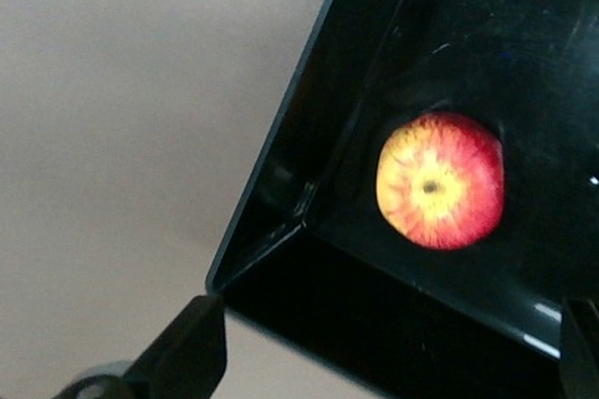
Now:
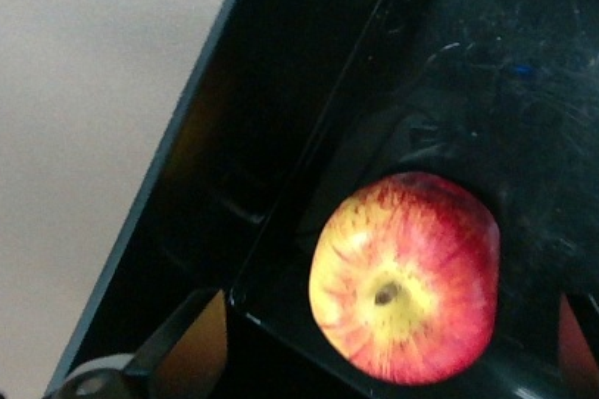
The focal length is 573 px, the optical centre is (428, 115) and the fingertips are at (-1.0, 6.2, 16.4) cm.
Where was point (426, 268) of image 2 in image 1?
[457, 165]
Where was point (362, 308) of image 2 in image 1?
[415, 196]
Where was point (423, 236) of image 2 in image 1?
[453, 144]
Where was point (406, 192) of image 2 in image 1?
[438, 119]
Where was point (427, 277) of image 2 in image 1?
[458, 171]
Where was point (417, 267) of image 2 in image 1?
[450, 165]
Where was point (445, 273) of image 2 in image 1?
[469, 167]
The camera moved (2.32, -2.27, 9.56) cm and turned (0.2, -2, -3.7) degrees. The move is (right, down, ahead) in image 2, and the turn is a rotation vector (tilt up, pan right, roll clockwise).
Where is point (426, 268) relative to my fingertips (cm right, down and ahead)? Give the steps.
In image 1: (457, 165)
Lens distortion: small
Corrected for the turn = (457, 165) rotated by (-0.2, 2, 3.7) degrees = (474, 170)
Parallax in y = 170 - 268 = -98 px
Pixels from centre = 170 - 115 = 55 px
Depth = (focal length * move down - pixels from centre * move ahead) / parallax = (573 * (-2.27) - 55 * 9.56) / (-98) = (-1300.71 - 525.8) / (-98) = -1826.51 / (-98) = 18.6 cm
Right of the camera = (x - centre x) * depth / focal length = (426 - 428) * 18.6 / 573 = -0.1 cm
Down from the camera = (y - centre y) * depth / focal length = (268 - 115) * 18.6 / 573 = 5.0 cm
Offset = (right, down, depth) - fingertips = (-0.1, 5.0, 18.6) - (-1.0, 6.2, 16.4) = (0.9, -1.2, 2.2) cm
Would closing now pinch that exact spot? no
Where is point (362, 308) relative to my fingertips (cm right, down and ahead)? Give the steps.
In image 1: (415, 196)
Lens distortion: small
Corrected for the turn = (415, 196) rotated by (-0.2, 2, 3.7) degrees = (430, 198)
Parallax in y = 198 - 308 = -110 px
Pixels from centre = 198 - 115 = 83 px
Depth = (focal length * move down - pixels from centre * move ahead) / parallax = (573 * (-2.27) - 83 * 9.56) / (-110) = (-1300.71 - 793.48) / (-110) = -2094.19 / (-110) = 19.0 cm
Right of the camera = (x - centre x) * depth / focal length = (362 - 428) * 19.0 / 573 = -2.2 cm
Down from the camera = (y - centre y) * depth / focal length = (308 - 115) * 19.0 / 573 = 6.4 cm
Offset = (right, down, depth) - fingertips = (-2.2, 6.4, 19.0) - (-1.0, 6.2, 16.4) = (-1.2, 0.2, 2.6) cm
Would closing now pinch that exact spot? no
